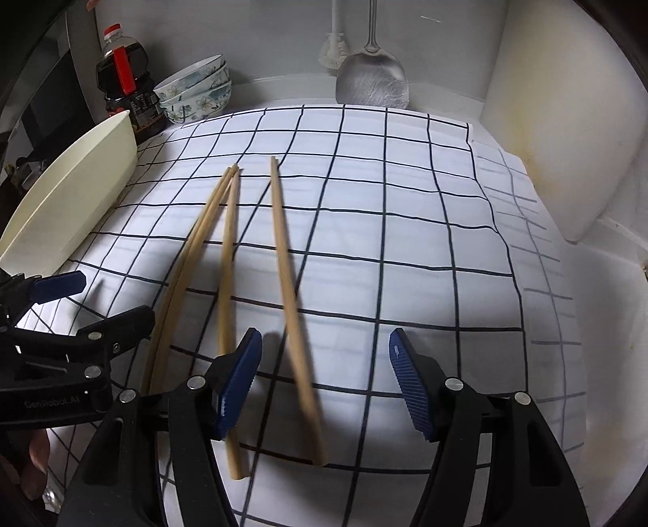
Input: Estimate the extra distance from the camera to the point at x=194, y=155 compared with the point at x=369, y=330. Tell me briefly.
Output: 108 mm behind.
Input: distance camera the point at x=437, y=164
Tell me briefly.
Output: Depth: 208 mm.
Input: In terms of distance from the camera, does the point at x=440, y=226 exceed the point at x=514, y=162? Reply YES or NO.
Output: NO
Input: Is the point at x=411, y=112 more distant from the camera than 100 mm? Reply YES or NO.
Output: YES
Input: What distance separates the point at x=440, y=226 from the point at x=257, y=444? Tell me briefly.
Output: It's about 174 mm.
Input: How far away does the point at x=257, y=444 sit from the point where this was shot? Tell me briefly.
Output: 97 mm.
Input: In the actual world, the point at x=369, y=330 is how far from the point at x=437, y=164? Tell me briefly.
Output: ~180 mm
